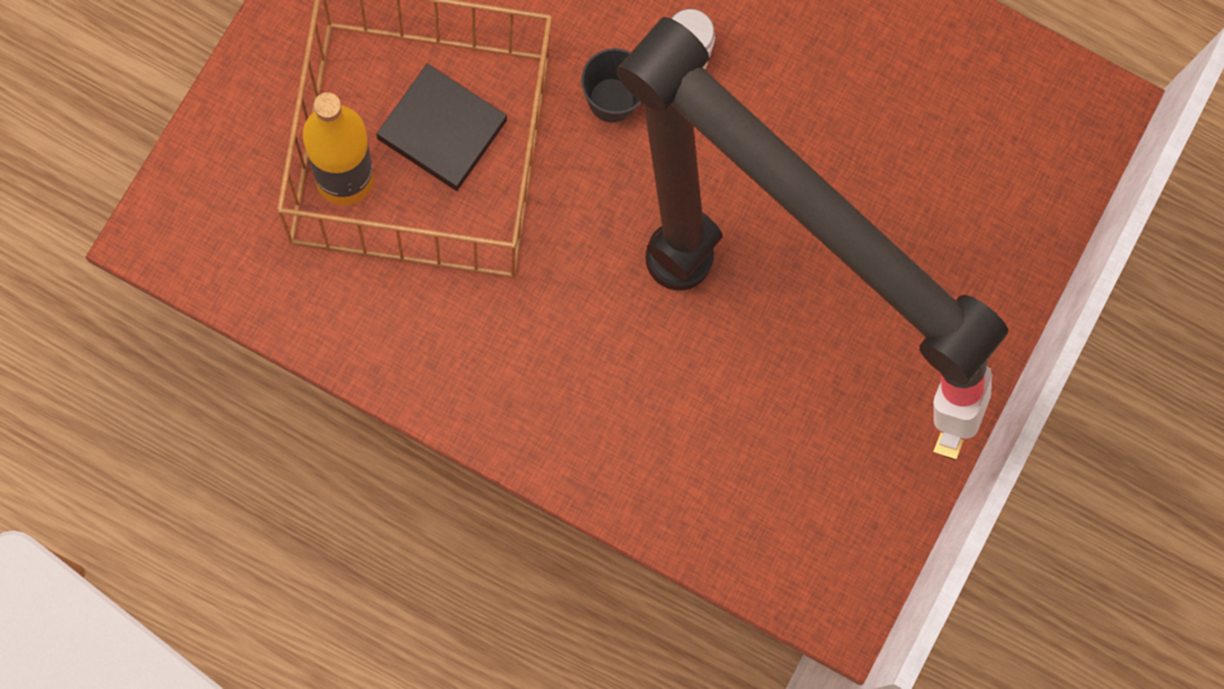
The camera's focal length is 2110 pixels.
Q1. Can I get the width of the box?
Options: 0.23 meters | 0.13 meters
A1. 0.13 meters

